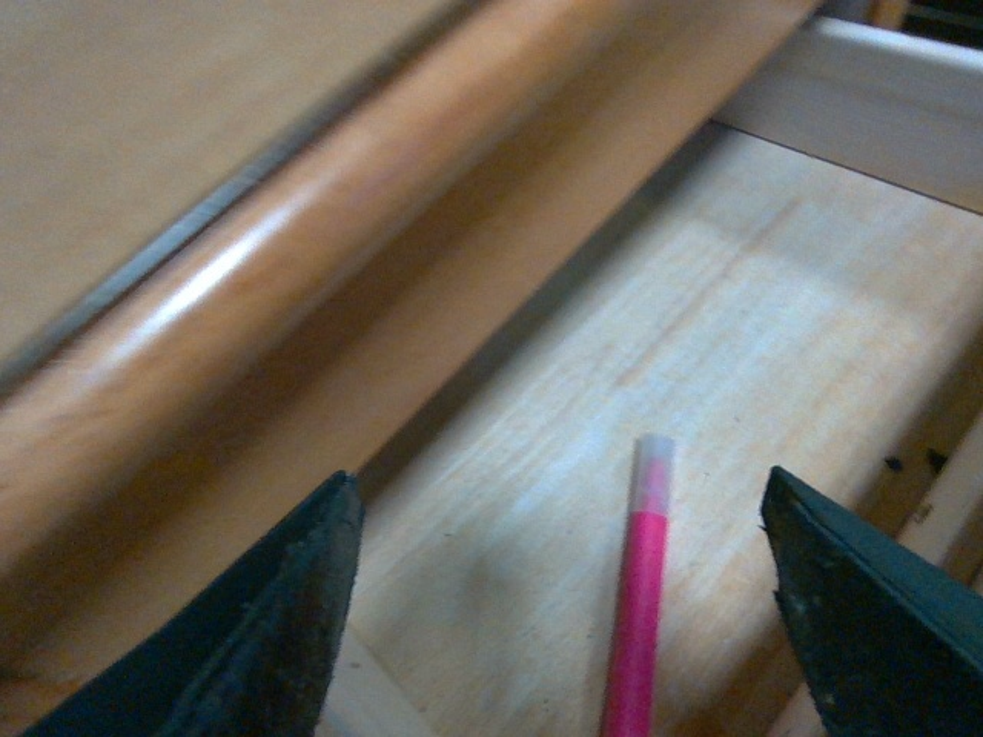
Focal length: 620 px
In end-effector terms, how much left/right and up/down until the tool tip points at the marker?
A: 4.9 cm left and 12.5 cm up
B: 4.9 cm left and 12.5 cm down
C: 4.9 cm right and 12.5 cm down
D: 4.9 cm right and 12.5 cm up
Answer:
C: 4.9 cm right and 12.5 cm down
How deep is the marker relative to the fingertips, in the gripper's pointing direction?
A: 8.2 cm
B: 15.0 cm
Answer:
A: 8.2 cm
